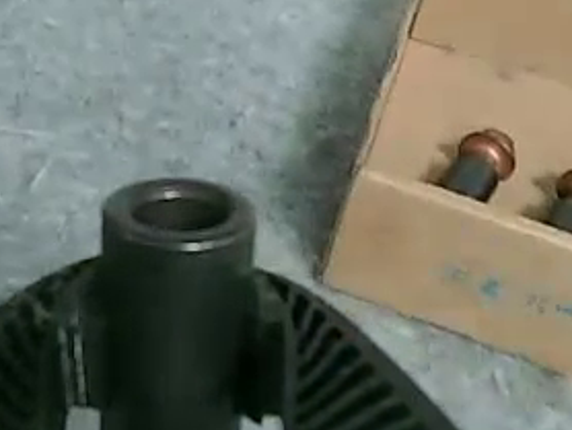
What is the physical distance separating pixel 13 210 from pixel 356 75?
152mm

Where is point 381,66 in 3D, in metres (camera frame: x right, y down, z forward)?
(0.039, -0.061, 0.380)

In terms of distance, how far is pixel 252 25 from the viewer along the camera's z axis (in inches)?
15.12

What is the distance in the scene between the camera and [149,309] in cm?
10.5

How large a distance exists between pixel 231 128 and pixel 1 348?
24.5cm

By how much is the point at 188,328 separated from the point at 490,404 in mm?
191

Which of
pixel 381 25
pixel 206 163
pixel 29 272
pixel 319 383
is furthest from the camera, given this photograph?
pixel 381 25

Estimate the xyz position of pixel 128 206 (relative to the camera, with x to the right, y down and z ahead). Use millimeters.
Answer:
(-19, -1, 111)

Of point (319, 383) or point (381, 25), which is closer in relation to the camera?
point (319, 383)

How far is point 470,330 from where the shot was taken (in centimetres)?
28.9

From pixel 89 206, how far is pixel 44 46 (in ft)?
0.284

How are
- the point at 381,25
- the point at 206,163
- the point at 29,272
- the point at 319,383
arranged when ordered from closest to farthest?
the point at 319,383, the point at 29,272, the point at 206,163, the point at 381,25

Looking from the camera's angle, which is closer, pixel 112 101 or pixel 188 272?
pixel 188 272

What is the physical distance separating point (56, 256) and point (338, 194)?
100mm

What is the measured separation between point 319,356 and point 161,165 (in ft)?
0.722

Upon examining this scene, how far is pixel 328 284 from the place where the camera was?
296mm

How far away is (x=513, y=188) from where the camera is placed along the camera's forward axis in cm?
34.2

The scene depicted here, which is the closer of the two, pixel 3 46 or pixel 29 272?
pixel 29 272

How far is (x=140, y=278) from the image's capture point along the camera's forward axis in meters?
0.104

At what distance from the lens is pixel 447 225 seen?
0.862 feet

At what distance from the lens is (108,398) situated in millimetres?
112

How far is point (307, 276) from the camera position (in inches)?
11.78

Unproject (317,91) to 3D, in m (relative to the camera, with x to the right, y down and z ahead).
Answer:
(0.013, -0.048, 0.363)
